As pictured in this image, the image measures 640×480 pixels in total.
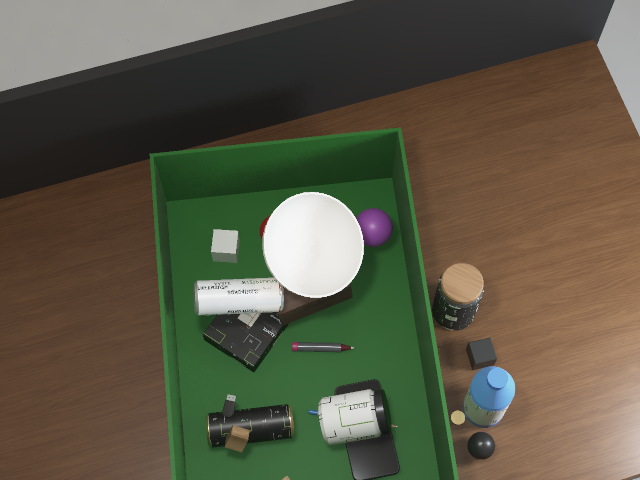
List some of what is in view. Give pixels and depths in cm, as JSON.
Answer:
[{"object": "can", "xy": [237, 296], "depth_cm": 176.8}]

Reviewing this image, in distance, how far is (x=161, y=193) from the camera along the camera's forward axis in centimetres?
192.0

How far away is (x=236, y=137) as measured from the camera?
6.737ft

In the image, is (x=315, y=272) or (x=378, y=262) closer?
(x=315, y=272)

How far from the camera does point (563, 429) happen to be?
1.849 m

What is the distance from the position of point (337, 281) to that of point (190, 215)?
1.060 feet

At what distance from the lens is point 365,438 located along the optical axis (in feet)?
5.869

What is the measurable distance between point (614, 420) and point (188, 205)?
2.569 ft

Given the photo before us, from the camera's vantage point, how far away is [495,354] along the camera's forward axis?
1.860 m

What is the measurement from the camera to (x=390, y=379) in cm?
187.8

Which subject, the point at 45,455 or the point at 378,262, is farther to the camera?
the point at 378,262

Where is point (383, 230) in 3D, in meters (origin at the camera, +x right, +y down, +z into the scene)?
(0.102, -0.015, 1.883)

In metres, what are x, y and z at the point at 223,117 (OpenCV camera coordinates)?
(-0.163, -0.207, 1.985)

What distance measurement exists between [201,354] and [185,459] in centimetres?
17.1

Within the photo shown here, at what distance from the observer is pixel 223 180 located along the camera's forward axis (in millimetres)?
1954

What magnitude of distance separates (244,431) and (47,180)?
1.867ft

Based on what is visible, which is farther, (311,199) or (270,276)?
(270,276)

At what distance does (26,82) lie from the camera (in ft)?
9.404
